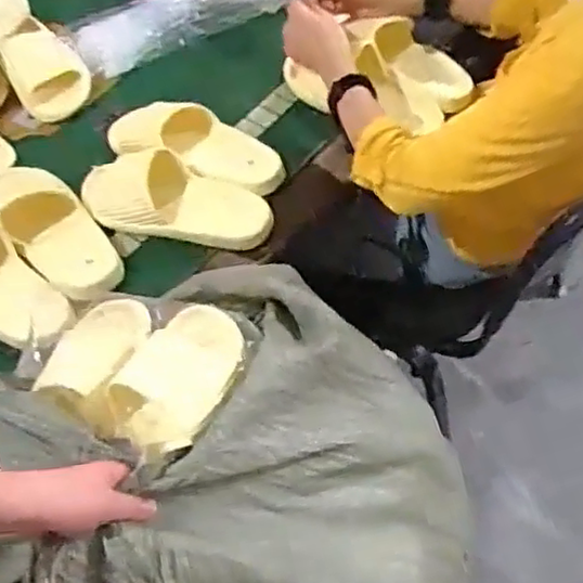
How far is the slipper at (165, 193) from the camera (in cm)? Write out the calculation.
Opposite edges: (82, 184), (273, 215)
Physical size parallel to the image plane ≈ 24.0 cm
Size in pixels = √((273 - 82)² + (215 - 184)²) = 193 px
Focal length ≈ 750 px
Depth = focal length · physical size / size in pixels = 750 · 24.0 / 193 = 93.3 cm
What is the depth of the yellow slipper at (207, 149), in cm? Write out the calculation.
Opposite edges: (110, 126), (286, 175)
Physical size parallel to the image plane ≈ 23.6 cm
Size in pixels = √((286 - 110)² + (175 - 126)²) = 183 px
Depth = focal length · physical size / size in pixels = 750 · 23.6 / 183 = 96.7 cm
